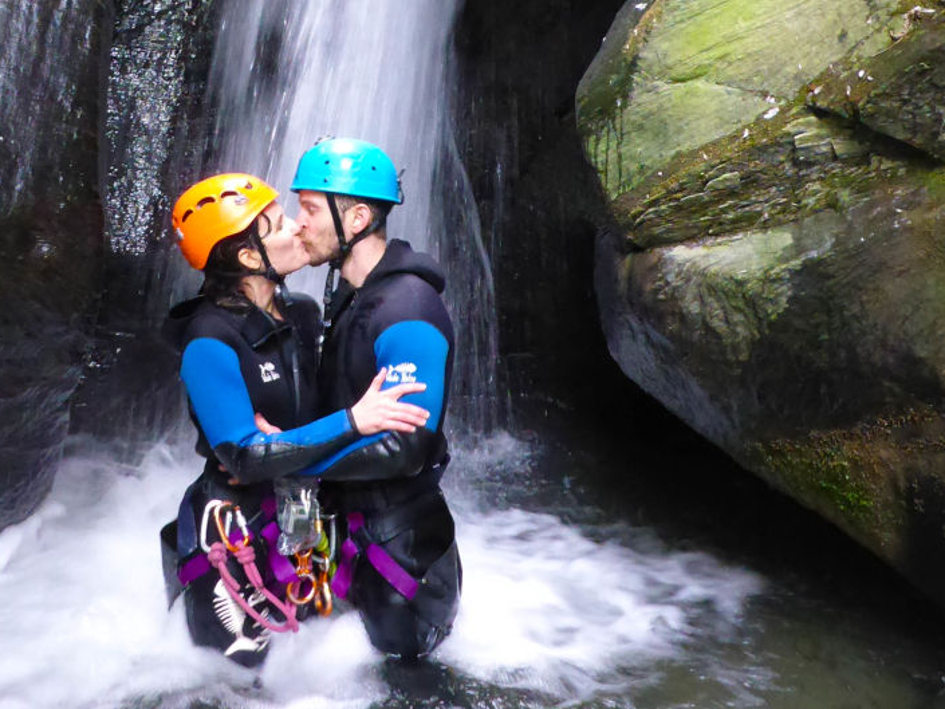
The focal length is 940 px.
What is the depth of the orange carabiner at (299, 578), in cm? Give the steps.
Endpoints: (301, 552), (301, 606)
Physical size: about 19.0 cm
Size in the image = 606 - 552 = 54 px
Distance from the camera = focal length * physical size / size in the image = 940 * 19.0 / 54 = 330.7 cm
